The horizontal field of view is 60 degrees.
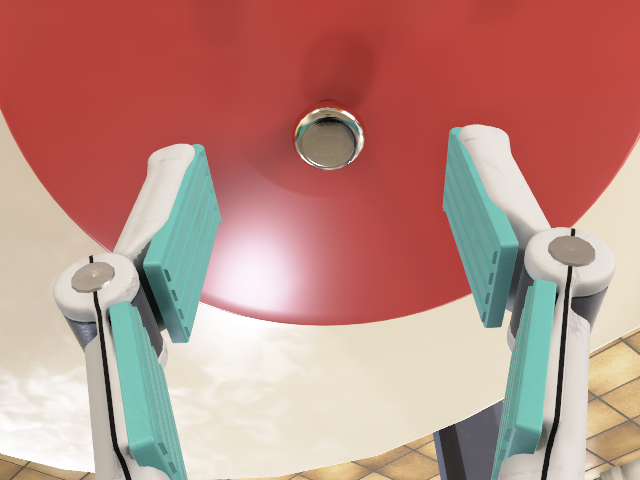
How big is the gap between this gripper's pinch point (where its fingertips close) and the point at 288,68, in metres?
0.05

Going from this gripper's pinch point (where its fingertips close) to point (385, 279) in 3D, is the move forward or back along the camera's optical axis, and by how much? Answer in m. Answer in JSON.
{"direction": "forward", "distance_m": 0.079}

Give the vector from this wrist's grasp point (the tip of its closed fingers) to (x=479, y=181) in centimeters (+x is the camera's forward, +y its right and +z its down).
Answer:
(-1.8, 3.1, -0.3)

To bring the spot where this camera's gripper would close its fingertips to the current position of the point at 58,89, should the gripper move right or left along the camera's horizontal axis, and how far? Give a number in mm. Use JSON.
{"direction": "left", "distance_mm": 79}

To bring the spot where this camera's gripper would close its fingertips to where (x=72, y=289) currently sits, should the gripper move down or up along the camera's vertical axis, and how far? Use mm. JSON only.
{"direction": "down", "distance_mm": 18}

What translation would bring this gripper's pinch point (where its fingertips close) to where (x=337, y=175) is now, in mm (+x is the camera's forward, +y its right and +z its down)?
(46, 3, -12)

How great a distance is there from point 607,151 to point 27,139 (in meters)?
0.18

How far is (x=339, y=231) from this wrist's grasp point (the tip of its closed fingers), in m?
0.06

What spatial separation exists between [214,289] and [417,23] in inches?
4.86

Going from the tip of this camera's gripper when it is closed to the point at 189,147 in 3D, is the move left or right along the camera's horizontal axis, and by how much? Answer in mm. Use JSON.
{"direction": "left", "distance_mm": 34}

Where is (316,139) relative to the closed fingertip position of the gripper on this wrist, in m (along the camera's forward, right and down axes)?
(0.019, -0.003, -0.019)

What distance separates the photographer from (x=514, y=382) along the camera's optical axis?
0.271ft

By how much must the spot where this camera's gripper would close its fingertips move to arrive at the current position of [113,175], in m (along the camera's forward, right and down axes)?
(0.046, -0.070, -0.012)

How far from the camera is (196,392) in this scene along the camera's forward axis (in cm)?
41.6

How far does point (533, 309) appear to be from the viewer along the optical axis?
0.09 m

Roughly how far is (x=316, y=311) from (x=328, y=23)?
0.12 m

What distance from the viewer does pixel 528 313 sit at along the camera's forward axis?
0.302ft

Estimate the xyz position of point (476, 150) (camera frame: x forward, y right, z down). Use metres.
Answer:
(0.125, 0.035, -0.020)

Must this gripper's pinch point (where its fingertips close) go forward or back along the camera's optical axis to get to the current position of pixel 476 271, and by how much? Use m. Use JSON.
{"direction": "back", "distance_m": 0.018}

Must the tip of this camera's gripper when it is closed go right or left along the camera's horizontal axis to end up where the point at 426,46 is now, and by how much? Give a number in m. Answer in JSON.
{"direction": "right", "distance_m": 0.027}
